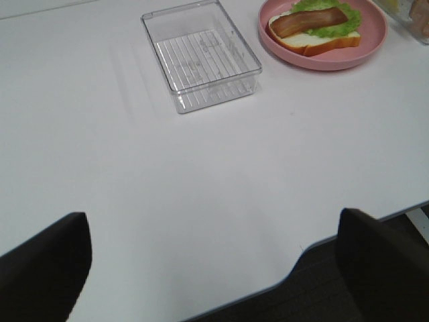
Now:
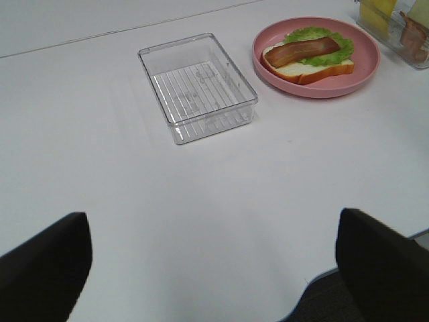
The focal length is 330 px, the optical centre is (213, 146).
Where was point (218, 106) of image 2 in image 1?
[221, 76]
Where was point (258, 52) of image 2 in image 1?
[264, 21]
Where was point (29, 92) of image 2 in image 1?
[30, 55]
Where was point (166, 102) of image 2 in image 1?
[169, 71]
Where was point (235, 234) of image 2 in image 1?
[234, 202]
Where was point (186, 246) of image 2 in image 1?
[186, 211]
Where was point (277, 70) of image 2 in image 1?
[282, 40]
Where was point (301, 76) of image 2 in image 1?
[306, 47]
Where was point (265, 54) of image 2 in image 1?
[271, 23]
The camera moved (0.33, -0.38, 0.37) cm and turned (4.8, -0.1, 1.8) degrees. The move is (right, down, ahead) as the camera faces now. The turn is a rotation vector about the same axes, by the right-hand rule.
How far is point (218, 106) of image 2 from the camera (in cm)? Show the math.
In image 1: (221, 76)
Lens distortion: small
With the camera's turn undone = (221, 76) rotated by (-4.8, 0.1, -1.8) degrees = (220, 104)
Disparity in x = 220 - 218 = 2 px, too small to triangulate
Depth ≈ 52.5 cm
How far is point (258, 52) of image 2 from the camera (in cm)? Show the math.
In image 1: (264, 21)
Lens distortion: small
With the camera's turn undone = (264, 21) rotated by (-4.8, 0.1, -1.8) degrees = (260, 50)
Disparity in x = 260 - 258 = 2 px, too small to triangulate
Depth ≈ 59.4 cm
